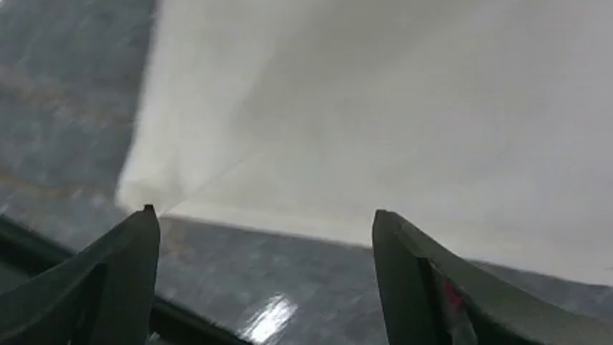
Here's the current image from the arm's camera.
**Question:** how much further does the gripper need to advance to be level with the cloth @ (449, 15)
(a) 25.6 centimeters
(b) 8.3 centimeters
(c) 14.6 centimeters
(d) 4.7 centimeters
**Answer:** (b) 8.3 centimeters

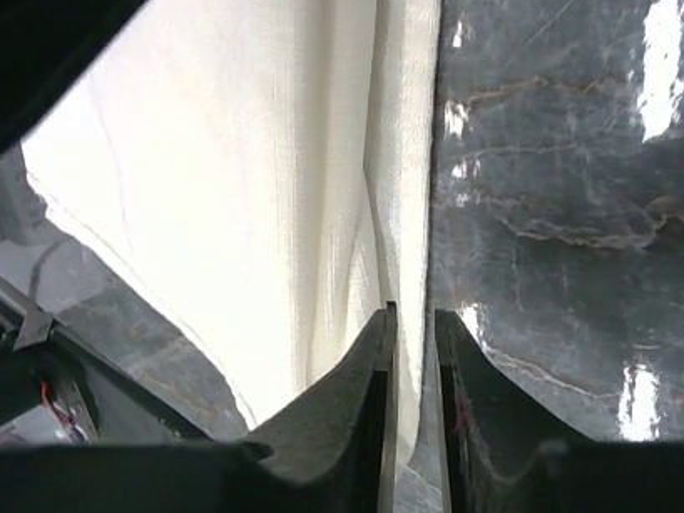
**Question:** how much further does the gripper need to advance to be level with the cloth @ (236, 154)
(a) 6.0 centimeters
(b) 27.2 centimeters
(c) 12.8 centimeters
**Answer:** (a) 6.0 centimeters

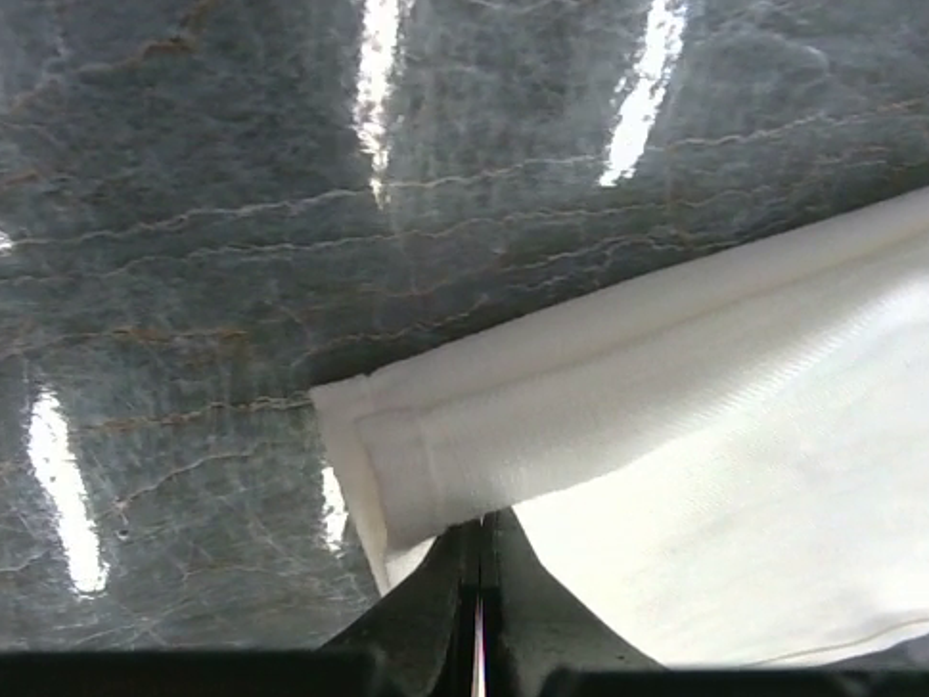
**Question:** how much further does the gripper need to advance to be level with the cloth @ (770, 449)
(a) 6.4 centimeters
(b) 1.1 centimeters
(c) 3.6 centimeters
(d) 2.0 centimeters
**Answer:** (c) 3.6 centimeters

